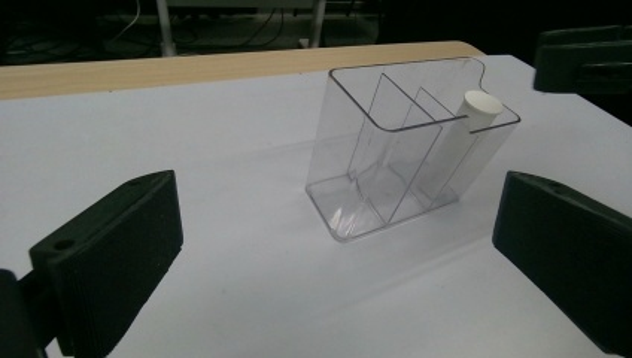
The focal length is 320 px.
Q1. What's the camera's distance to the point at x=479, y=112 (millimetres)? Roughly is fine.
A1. Maybe 213 mm.

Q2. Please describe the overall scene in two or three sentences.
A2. A transparent plastic container with inner dividers stands on a white table, and a white cylindrical object rests inside it. Dark gripper parts reach in from the sides of the view. Behind the table's wood-toned edge, the background is dark with some cables and metal legs.

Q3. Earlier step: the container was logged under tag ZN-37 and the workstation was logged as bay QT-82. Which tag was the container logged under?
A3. ZN-37

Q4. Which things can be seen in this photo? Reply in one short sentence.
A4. A clear plastic divided container holding a white cylindrical object sits on a white tabletop, with dark gripper fingers at the edges and cables in the background.

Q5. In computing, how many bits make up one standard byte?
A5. Eight bits

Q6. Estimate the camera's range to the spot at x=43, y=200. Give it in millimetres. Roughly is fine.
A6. The depth is 218 mm.

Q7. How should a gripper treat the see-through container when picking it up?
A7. Grip gently and keep it upright.

